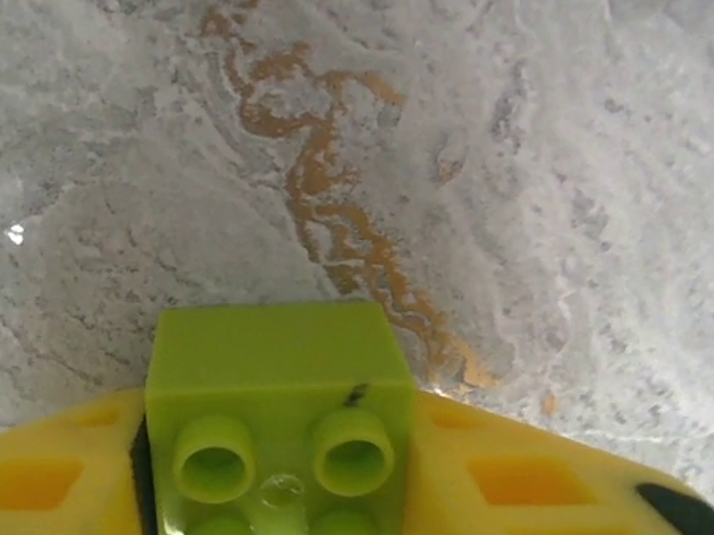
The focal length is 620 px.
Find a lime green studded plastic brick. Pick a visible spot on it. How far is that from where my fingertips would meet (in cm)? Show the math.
Where the fingertips would meet: pixel (274, 423), depth ≈ 9.3 cm
Lime green studded plastic brick: pixel (280, 403), depth ≈ 7.4 cm
Forward = object depth - fingertip depth = 7.4 - 9.3 = -1.9 cm
Right of the fingertips ≈ 0.0 cm
Down from the fingertips ≈ -1.0 cm
Straight-line distance = √(forward² + right² + down²) = √((-1.9)² + 0.0² + (-1.0)²) = 2.1 cm
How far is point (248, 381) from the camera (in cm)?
7.5
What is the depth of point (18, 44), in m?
0.07
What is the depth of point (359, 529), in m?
0.08
